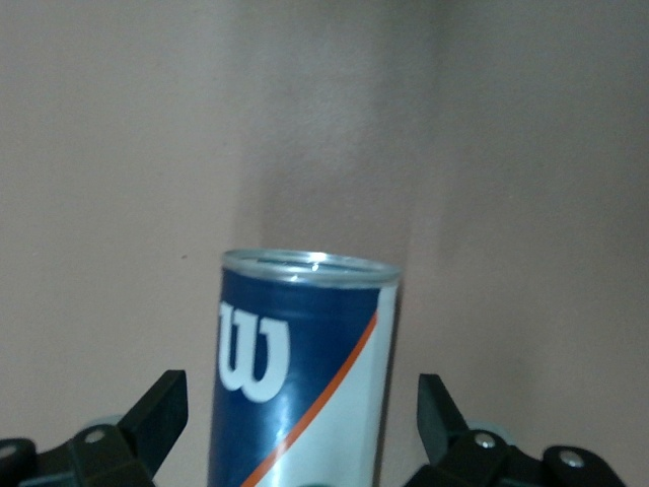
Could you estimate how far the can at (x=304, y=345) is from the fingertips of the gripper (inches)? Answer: around 1.6 in
